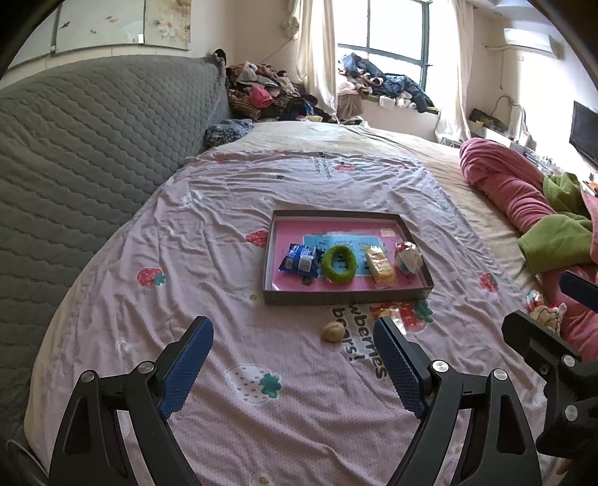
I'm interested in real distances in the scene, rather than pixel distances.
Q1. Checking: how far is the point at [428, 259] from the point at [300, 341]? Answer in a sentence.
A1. The vector from the point at [428, 259] to the point at [300, 341] has a length of 33.0 centimeters.

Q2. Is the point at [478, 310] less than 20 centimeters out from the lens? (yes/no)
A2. no

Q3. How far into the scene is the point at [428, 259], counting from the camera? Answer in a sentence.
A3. The distance between the lens and the point at [428, 259] is 44.5 centimeters.

